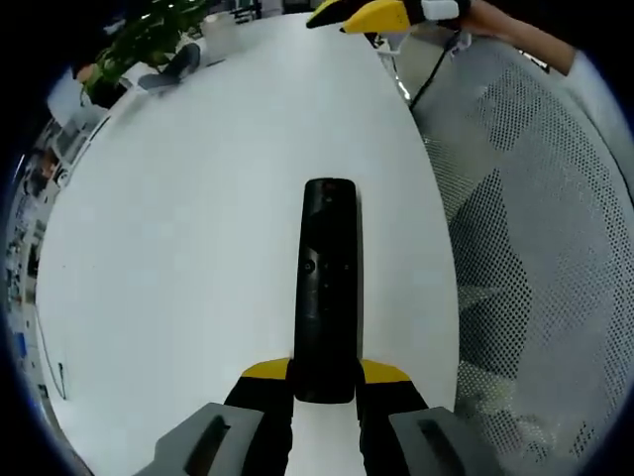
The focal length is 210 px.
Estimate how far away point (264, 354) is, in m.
0.129
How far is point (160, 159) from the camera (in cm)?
18.4
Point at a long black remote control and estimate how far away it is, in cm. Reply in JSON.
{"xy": [324, 366], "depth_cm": 10.4}
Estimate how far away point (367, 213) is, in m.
0.159
